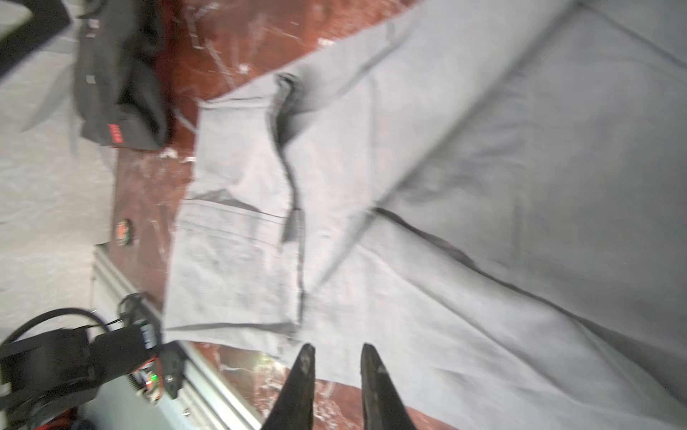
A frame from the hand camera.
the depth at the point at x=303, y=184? 8.0in
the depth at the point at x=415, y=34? 6.0in
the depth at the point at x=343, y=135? 6.9in
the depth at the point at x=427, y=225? 6.6in
